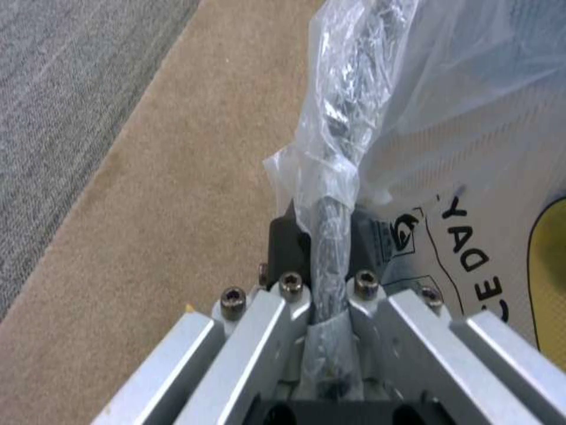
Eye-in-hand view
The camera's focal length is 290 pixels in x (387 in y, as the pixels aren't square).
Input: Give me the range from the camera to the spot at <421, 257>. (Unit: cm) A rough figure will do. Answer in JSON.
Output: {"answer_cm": 25}
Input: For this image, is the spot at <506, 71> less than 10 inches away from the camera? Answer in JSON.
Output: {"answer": true}
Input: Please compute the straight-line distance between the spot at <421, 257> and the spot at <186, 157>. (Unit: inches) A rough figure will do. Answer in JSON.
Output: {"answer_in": 14}
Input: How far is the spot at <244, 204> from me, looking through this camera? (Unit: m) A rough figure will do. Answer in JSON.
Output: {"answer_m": 0.46}
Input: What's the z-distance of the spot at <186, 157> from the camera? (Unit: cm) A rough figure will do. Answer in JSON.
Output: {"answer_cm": 46}
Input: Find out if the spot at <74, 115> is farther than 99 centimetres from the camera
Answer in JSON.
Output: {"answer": false}
